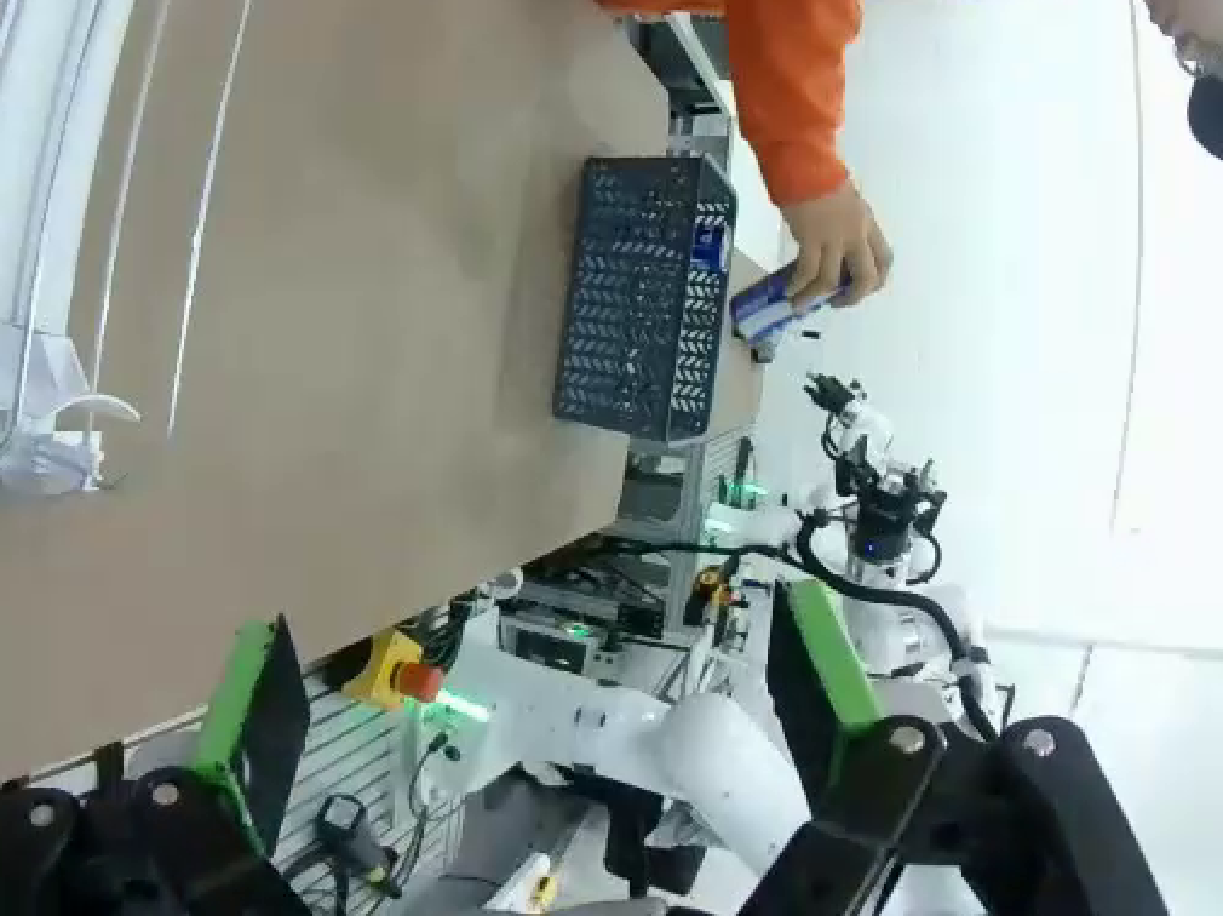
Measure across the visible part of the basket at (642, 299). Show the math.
True size ~ 27.9 cm
Opposite edges: (629, 435), (663, 159)
Apparent size = sqrt((663 - 629)**2 + (435 - 159)**2) = 278 px
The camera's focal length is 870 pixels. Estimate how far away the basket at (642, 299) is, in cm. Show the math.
Distance from the camera = focal length * true size / apparent size = 870 * 27.9 / 278 = 87.3 cm
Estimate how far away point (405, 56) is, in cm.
56.0
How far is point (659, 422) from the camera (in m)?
0.850
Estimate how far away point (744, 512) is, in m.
3.194
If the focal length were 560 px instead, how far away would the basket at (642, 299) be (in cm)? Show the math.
Distance from the camera = focal length * true size / apparent size = 560 * 27.9 / 278 = 56.2 cm
